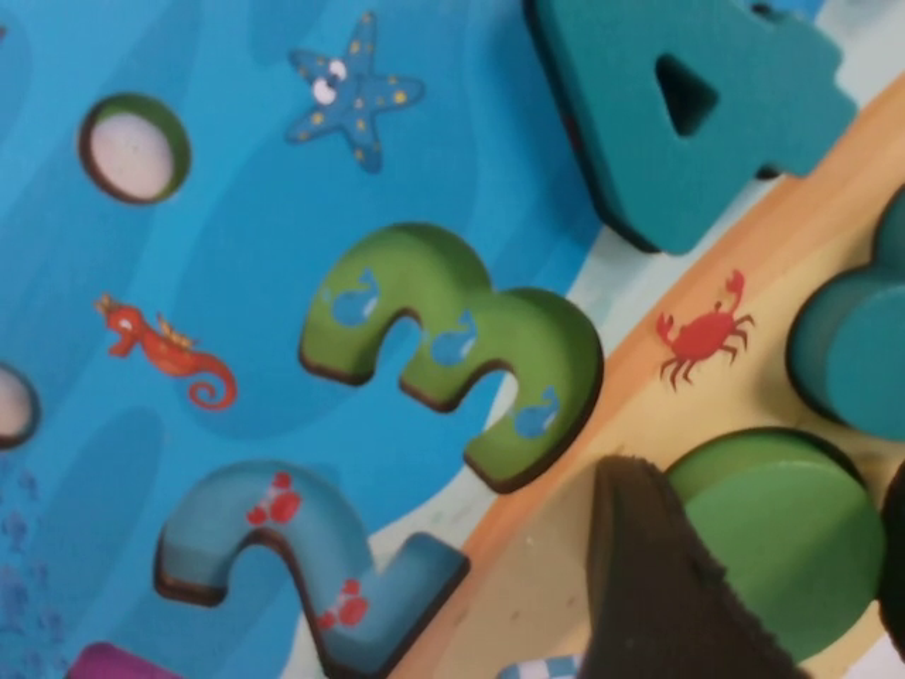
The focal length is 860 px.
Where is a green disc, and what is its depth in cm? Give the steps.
Pixel: (793, 529)
Endpoints: (733, 435), (852, 622)
Size in the image = √((852 - 733)² + (622 - 435)²) = 222 px
Real size ≈ 3.3 cm
Distance from the camera = focal length · real size / size in the image = 860 · 3.3 / 222 = 12.8 cm
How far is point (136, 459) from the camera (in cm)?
11.8
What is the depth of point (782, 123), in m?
0.101
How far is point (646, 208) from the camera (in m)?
0.103
